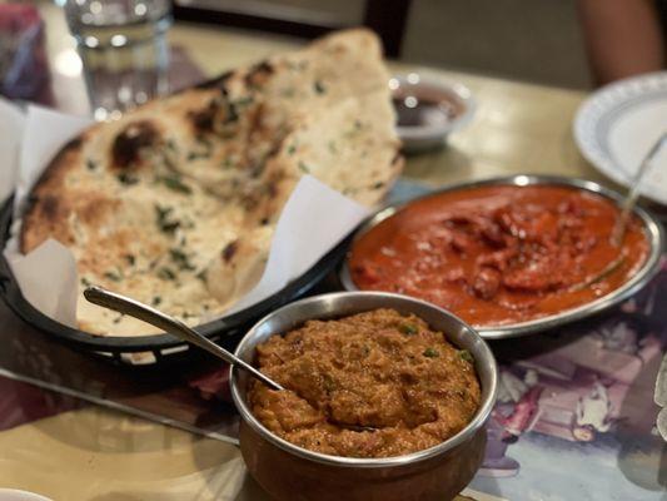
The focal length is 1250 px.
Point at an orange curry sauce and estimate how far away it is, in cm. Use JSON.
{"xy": [499, 251], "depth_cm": 74.5}
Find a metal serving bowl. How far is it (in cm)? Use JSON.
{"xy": [565, 315], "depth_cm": 68.8}
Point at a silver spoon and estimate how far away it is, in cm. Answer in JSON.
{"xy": [169, 327], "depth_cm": 61.0}
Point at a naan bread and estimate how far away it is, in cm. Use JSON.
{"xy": [213, 177], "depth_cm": 79.6}
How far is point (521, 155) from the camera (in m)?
0.910
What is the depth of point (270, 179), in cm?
75.8
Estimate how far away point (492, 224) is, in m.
0.763
